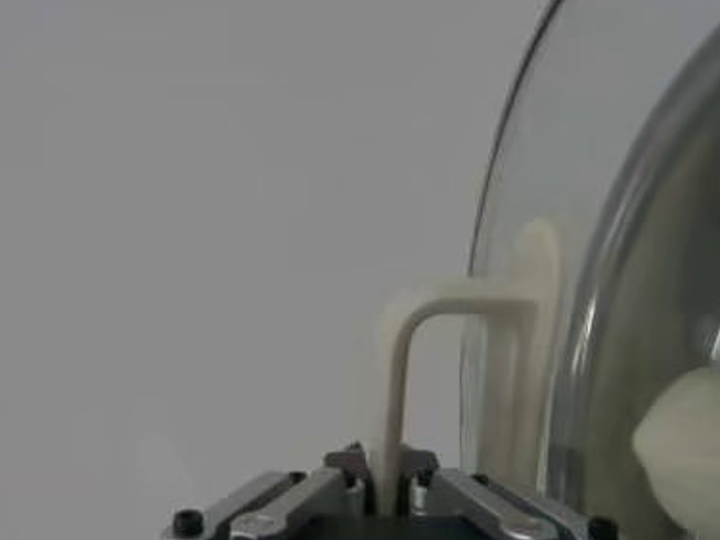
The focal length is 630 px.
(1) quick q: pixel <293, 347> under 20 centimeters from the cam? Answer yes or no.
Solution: No.
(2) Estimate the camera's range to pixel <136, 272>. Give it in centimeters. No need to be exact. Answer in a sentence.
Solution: Pixel <136, 272> sits about 49 centimeters away.
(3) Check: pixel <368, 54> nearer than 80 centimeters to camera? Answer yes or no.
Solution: Yes.
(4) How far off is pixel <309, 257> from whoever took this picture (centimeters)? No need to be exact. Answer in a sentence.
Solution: That's 50 centimeters.
